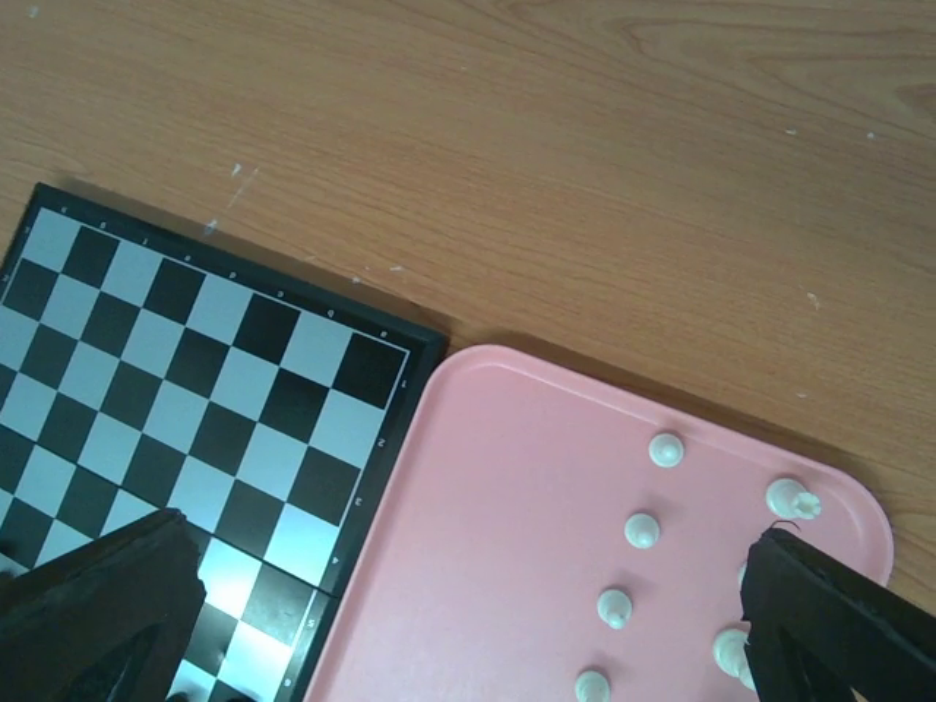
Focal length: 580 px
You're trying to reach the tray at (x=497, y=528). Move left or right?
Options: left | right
right
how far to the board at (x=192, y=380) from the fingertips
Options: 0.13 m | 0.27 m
0.27 m
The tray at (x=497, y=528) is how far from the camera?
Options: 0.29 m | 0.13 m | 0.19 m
0.29 m
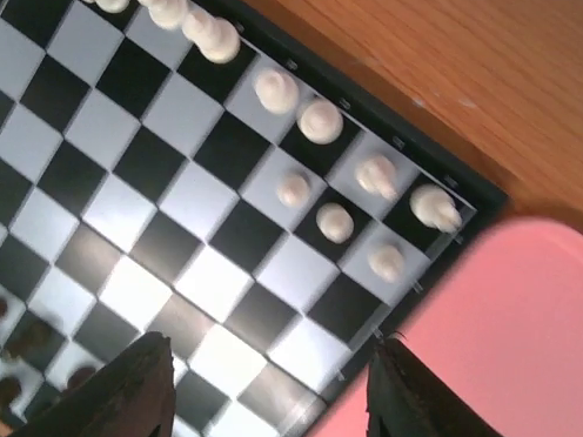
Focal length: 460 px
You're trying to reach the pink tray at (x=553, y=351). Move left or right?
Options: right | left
right
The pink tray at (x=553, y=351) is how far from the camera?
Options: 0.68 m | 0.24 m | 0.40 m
0.24 m
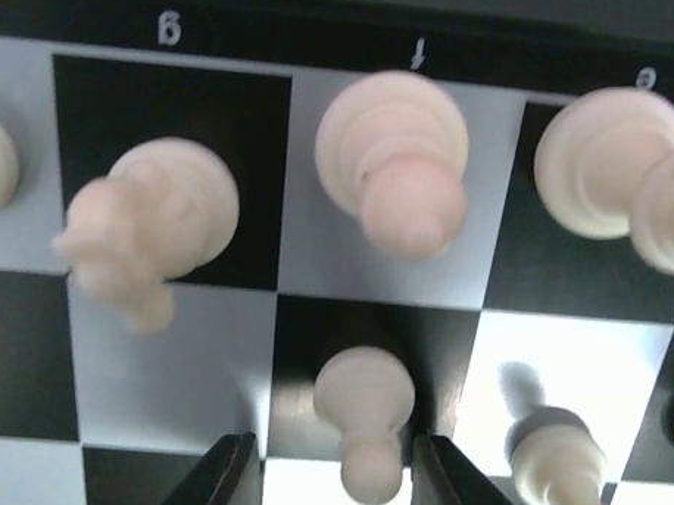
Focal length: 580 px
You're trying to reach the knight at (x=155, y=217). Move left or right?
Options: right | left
left
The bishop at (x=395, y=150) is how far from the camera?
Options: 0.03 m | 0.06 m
0.06 m
